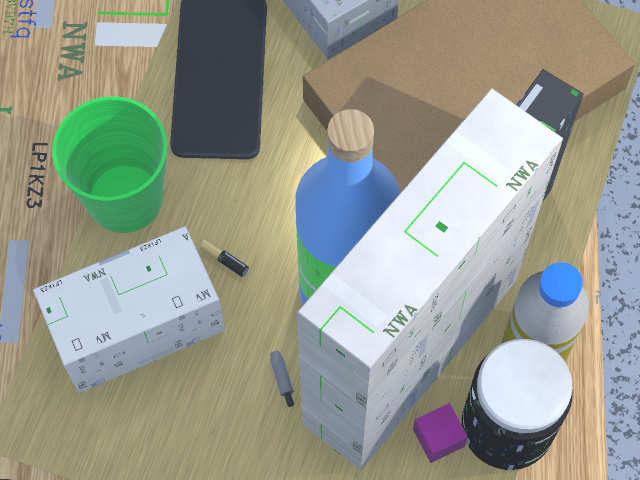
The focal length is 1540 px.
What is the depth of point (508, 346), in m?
1.13
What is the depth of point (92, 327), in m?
1.18
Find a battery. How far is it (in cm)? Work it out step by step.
Location: (224, 257)
Opposite edges: (201, 242), (246, 272)
Span in pixels = sqrt((246 - 201)**2 + (272 - 242)**2) = 54 px
Actual span ~ 4.6 cm
Distance = focal length * actual span / span in pixels = 1540 * 4.6 / 54 = 131.2 cm
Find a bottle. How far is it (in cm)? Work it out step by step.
Location: (550, 308)
Opposite edges: (517, 297), (585, 320)
Span in pixels = sqrt((585 - 517)**2 + (320 - 297)**2) = 72 px
Actual span ~ 5.3 cm
Distance = focal length * actual span / span in pixels = 1540 * 5.3 / 72 = 113.4 cm
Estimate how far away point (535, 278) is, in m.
1.14
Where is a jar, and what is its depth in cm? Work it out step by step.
Location: (517, 403)
Opposite edges: (472, 382), (560, 426)
Span in pixels = sqrt((560 - 472)**2 + (426 - 382)**2) = 98 px
Actual span ~ 7.2 cm
Distance = focal length * actual span / span in pixels = 1540 * 7.2 / 98 = 113.1 cm
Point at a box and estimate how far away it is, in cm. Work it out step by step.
Location: (131, 309)
Opposite edges: (54, 341), (207, 276)
Span in pixels = sqrt((207 - 54)**2 + (341 - 276)**2) = 166 px
Actual span ~ 12.7 cm
Distance = focal length * actual span / span in pixels = 1540 * 12.7 / 166 = 117.8 cm
